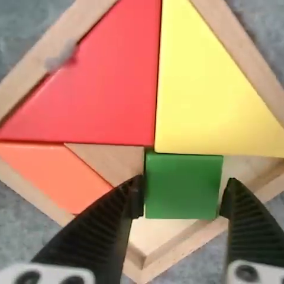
the green square at (183,185) width, estimated ... 3.5 cm.
depth at the red triangle at (100,82) ... 10.9 cm.
the green square at (183,185) → the yellow triangle at (209,100) length ... 4.1 cm.
